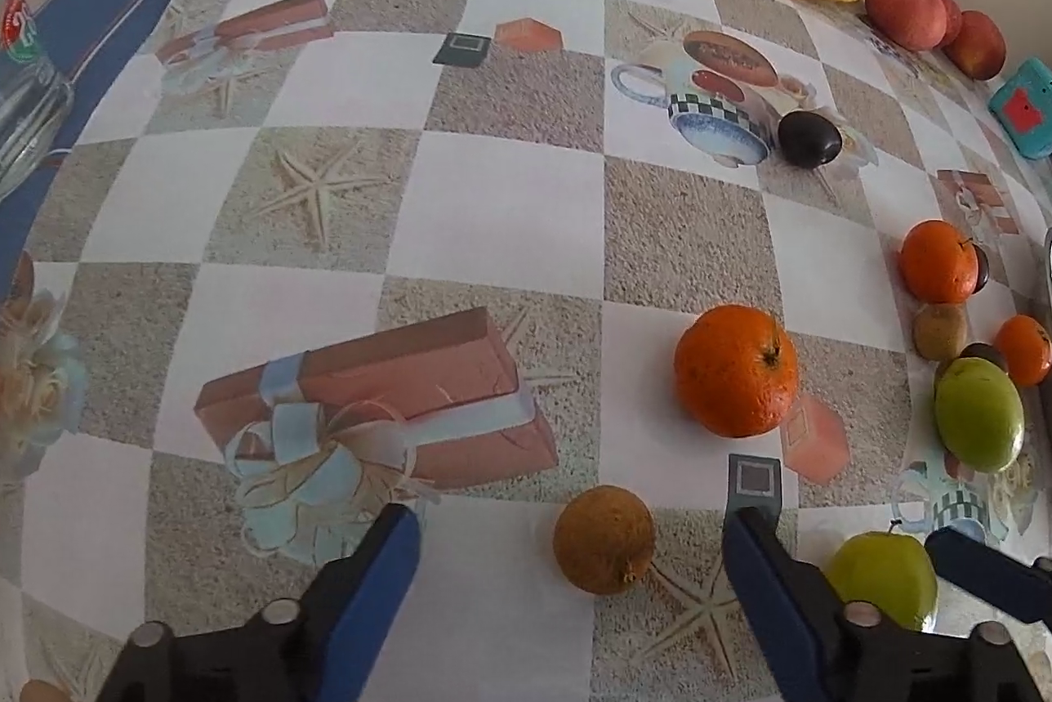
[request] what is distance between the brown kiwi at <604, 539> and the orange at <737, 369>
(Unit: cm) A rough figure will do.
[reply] It's about 5 centimeters.
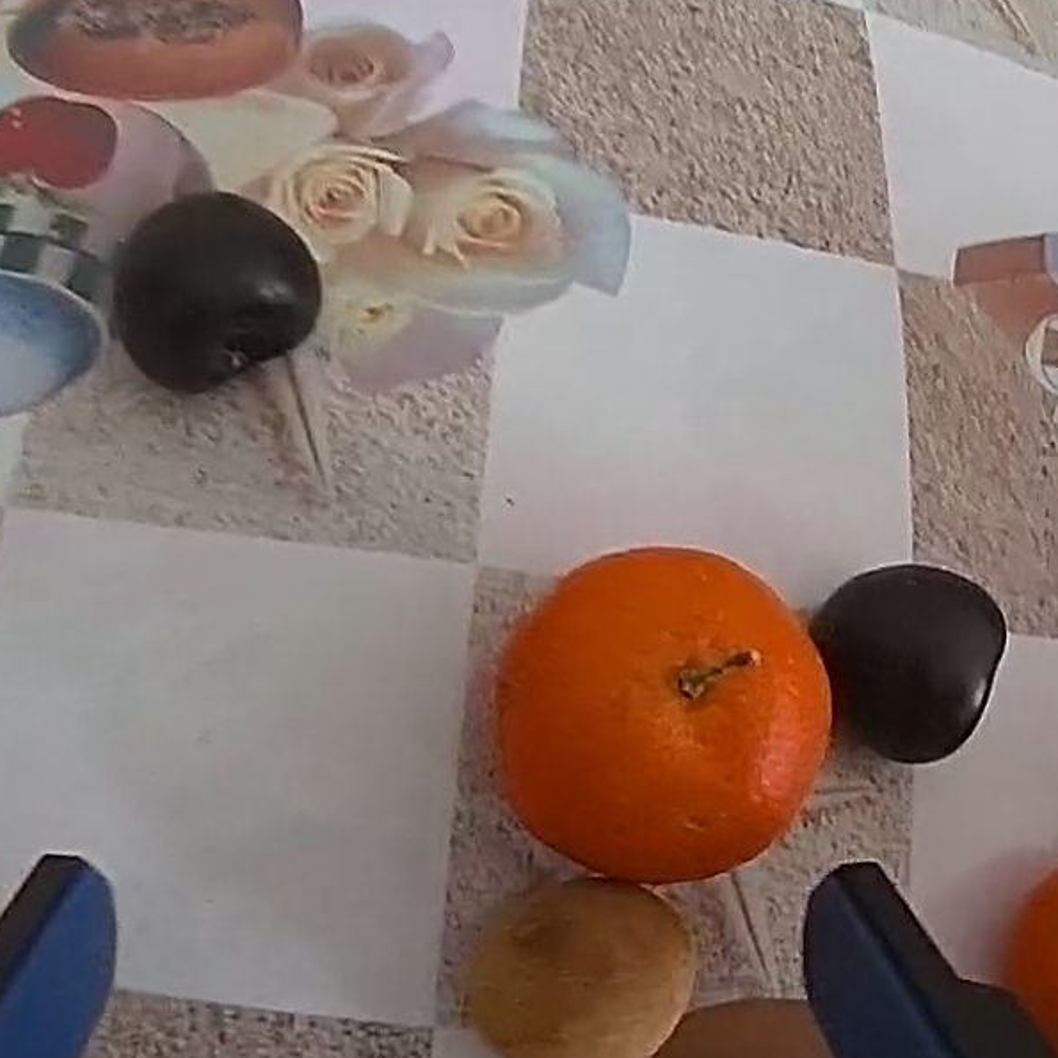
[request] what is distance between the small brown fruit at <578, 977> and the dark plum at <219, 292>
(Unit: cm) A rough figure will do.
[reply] It's about 9 centimeters.
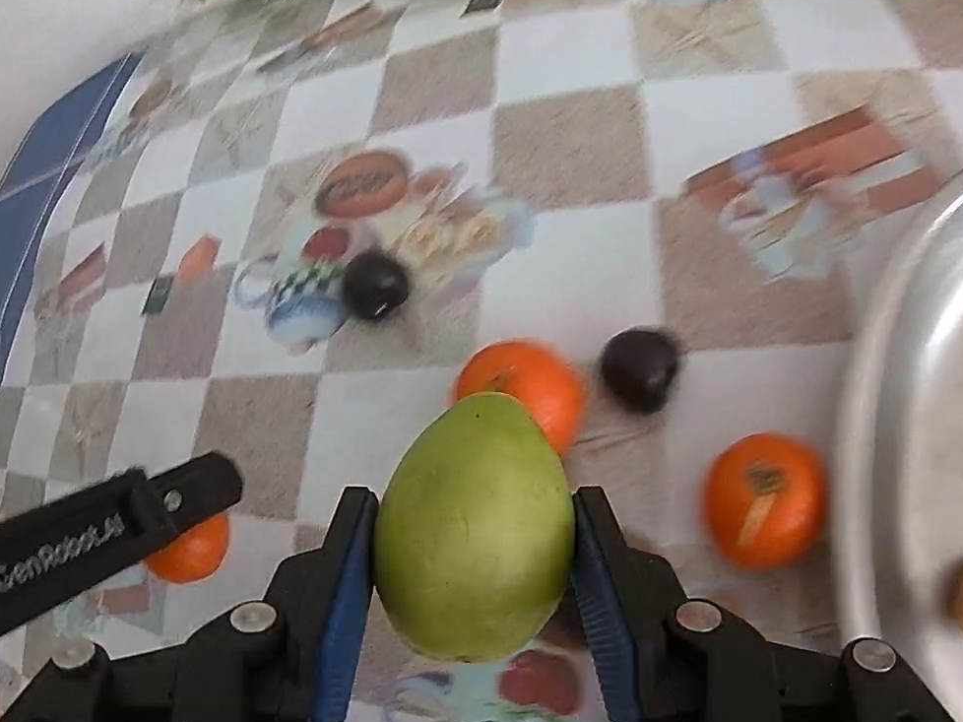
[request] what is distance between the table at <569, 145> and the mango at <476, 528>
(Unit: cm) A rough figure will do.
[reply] It's about 18 centimeters.
